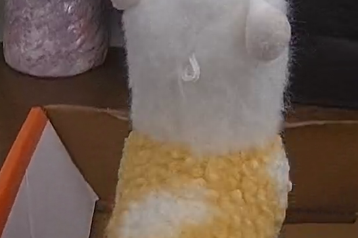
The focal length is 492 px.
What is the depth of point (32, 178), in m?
0.219
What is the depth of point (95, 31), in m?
0.451
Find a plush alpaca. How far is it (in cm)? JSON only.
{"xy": [201, 162], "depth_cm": 13.3}
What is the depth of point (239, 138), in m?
0.135
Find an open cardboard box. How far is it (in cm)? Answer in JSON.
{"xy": [1, 195], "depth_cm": 19.0}
